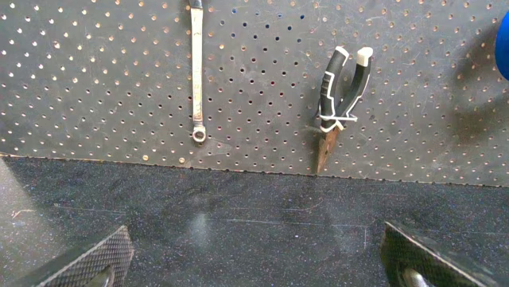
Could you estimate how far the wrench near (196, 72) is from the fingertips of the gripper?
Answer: 257 millimetres.
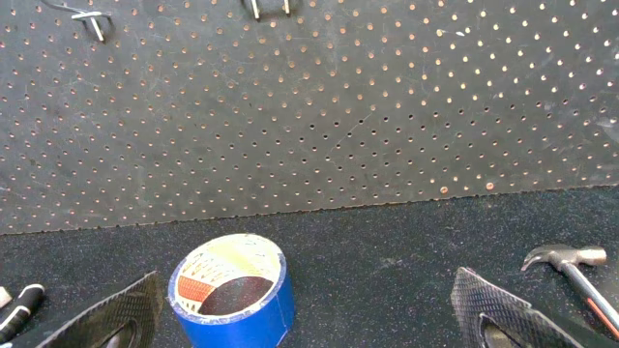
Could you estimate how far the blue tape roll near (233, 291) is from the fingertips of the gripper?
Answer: 214 millimetres.
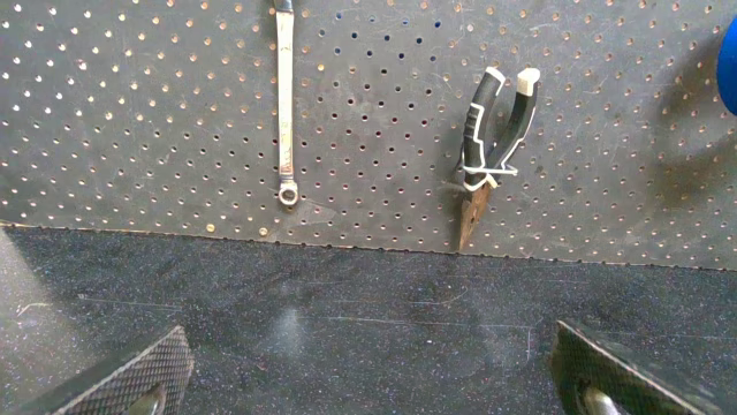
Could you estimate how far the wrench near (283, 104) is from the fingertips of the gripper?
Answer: 257 millimetres.
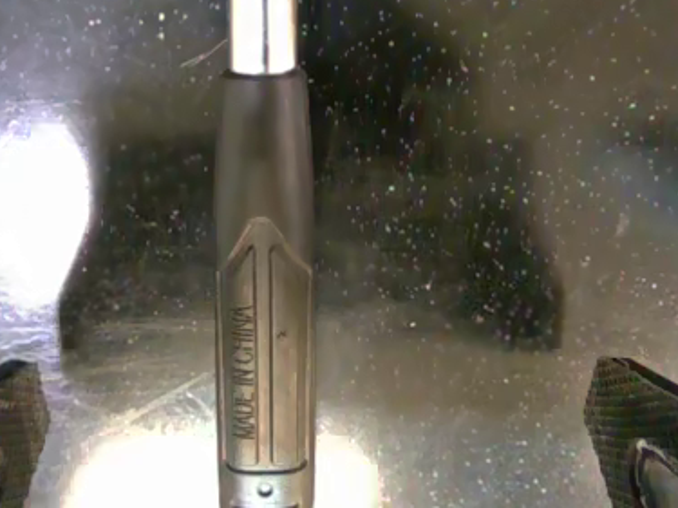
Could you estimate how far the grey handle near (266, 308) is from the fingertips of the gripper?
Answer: 14 millimetres.
